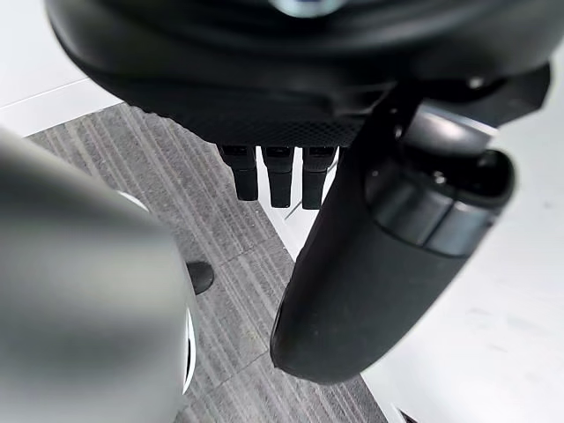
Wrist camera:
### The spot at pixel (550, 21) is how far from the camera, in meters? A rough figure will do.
0.04 m

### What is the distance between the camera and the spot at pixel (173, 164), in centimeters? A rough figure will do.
64 cm

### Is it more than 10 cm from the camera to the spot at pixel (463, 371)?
yes

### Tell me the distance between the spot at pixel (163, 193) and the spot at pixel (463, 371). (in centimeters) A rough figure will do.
64 cm

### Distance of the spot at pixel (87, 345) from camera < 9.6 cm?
no

